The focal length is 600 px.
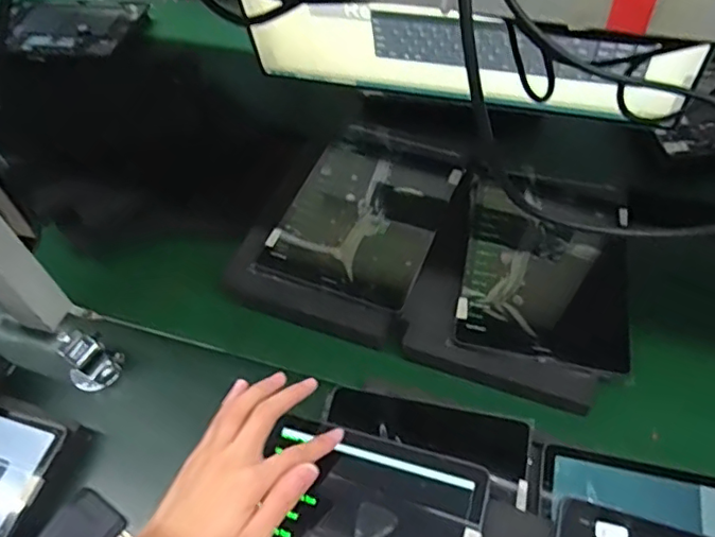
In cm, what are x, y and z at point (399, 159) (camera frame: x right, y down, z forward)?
(4.9, -12.7, 70.4)

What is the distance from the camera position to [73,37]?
0.969 meters

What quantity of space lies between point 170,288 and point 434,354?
14.28 inches

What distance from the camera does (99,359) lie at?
0.588 m

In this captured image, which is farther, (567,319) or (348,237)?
(348,237)

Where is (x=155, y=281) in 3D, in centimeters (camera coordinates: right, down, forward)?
(-24.7, 1.6, 73.7)

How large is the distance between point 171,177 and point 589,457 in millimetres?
548

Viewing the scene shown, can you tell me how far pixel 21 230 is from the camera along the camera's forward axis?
1.774 ft

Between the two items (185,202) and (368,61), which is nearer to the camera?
(368,61)

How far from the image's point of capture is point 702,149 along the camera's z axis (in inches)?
27.70

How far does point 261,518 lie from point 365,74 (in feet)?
1.640

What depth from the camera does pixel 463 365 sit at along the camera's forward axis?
0.557 metres

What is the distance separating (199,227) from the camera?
76.9 cm

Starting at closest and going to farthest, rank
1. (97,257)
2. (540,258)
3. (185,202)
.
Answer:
(540,258) → (97,257) → (185,202)

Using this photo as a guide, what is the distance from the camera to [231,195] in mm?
789

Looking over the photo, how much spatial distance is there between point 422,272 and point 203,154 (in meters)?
0.330

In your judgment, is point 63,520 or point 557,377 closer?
point 63,520

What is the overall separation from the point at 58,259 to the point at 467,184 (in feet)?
1.485

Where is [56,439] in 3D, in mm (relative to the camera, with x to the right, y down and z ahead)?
(-264, 151, 530)

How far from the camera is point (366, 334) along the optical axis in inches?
23.15

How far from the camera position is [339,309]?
1.940ft

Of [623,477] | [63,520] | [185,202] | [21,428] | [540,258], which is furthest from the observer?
[185,202]

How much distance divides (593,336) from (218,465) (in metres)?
0.365
